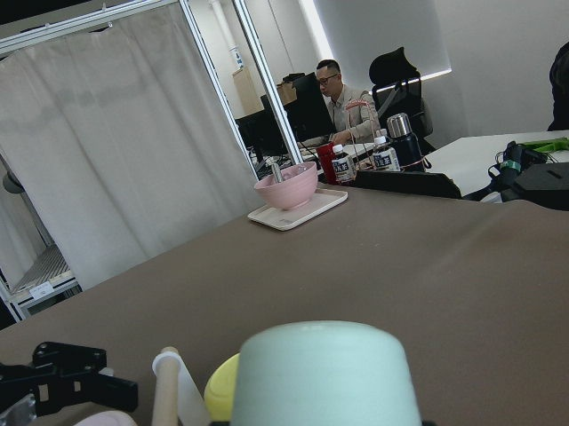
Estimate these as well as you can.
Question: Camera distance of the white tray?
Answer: approx. 116.0 centimeters

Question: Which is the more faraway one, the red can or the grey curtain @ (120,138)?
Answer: the grey curtain

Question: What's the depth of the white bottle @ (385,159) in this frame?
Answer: approx. 111.7 centimeters

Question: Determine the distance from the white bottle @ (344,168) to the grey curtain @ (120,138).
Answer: approx. 103.3 centimeters

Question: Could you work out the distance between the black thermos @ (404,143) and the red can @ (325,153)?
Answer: approx. 26.8 centimeters

